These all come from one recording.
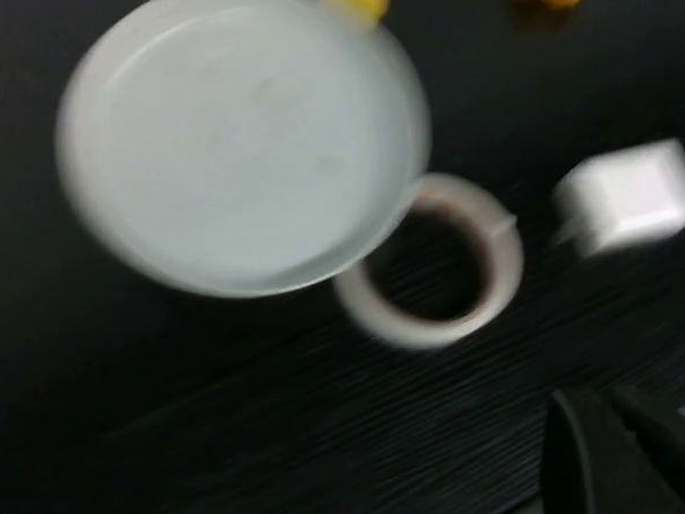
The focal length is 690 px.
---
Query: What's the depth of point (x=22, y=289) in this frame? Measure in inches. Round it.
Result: 15 inches
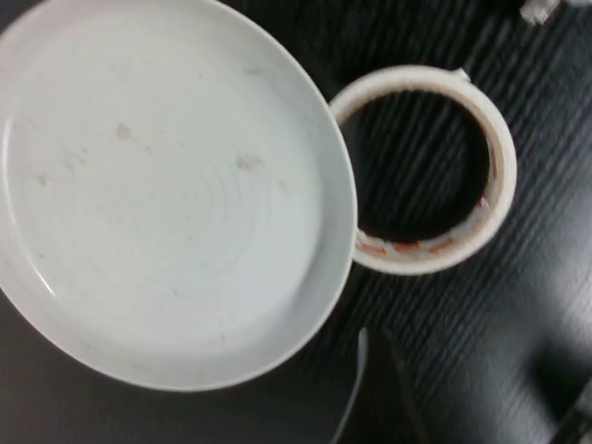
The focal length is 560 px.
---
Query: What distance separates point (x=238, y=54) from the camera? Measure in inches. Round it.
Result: 10 inches
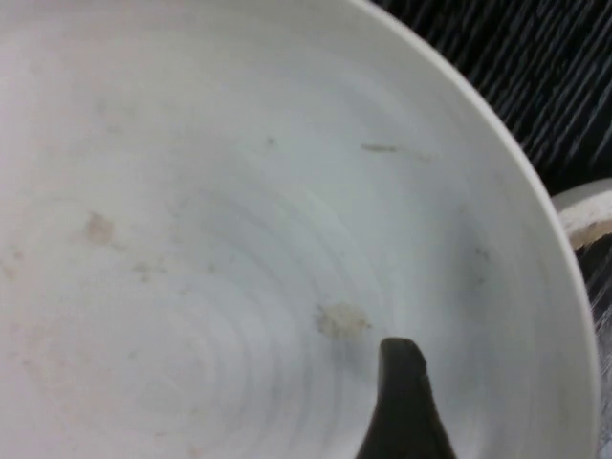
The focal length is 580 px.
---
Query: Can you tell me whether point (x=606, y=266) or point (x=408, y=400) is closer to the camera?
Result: point (x=408, y=400)
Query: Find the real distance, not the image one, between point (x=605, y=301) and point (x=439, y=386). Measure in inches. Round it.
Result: 2 inches
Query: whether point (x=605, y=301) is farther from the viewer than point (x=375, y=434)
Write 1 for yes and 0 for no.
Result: 1
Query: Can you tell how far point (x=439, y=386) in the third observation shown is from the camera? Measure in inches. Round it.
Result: 6 inches
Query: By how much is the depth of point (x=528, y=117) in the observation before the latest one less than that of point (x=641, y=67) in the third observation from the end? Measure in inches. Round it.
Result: 7 inches
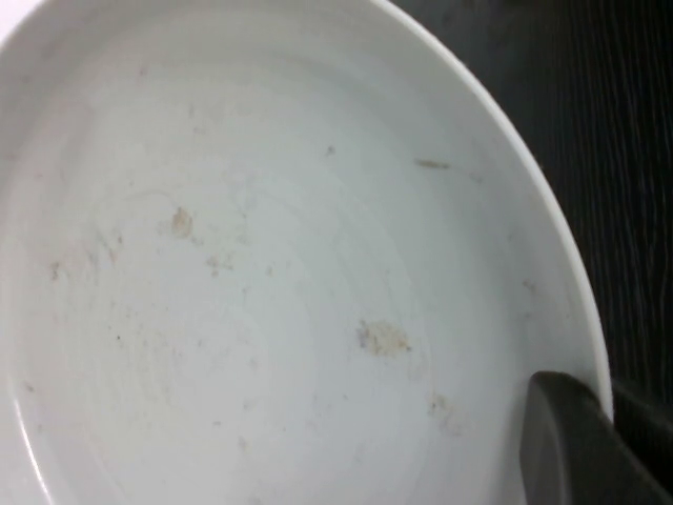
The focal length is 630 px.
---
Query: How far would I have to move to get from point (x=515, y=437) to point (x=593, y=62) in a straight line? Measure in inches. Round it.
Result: 17 inches
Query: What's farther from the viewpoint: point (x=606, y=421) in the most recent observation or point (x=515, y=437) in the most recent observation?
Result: point (x=515, y=437) in the most recent observation
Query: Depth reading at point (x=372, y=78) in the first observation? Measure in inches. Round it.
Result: 17 inches
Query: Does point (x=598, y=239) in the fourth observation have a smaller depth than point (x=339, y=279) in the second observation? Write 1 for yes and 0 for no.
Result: 0
